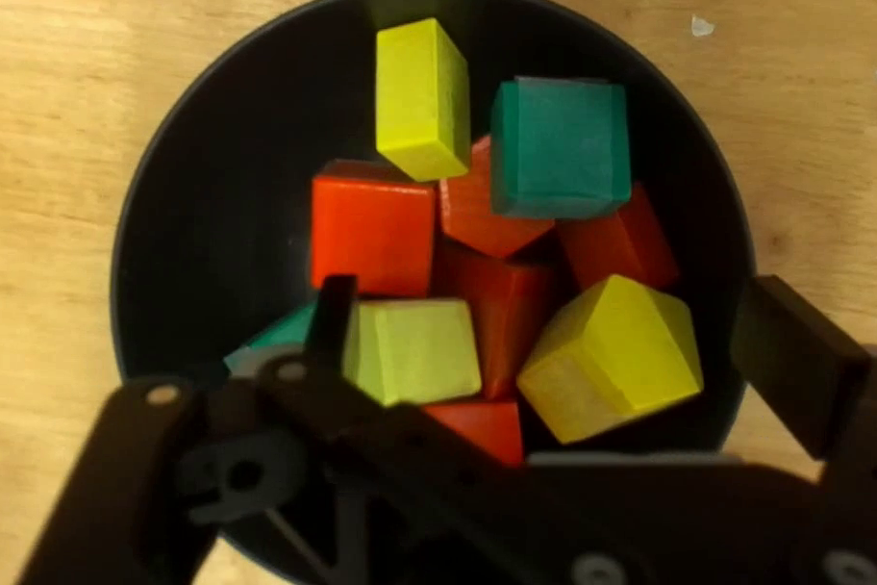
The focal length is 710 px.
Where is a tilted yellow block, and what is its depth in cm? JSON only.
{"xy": [616, 349], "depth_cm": 19.5}
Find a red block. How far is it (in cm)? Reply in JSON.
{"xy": [372, 233], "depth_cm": 21.6}
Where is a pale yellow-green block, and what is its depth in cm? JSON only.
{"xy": [425, 353], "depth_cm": 20.6}
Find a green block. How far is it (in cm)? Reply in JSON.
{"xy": [563, 146], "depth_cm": 19.4}
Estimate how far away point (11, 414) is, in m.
0.27
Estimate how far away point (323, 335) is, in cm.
12.8
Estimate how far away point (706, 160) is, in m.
0.19
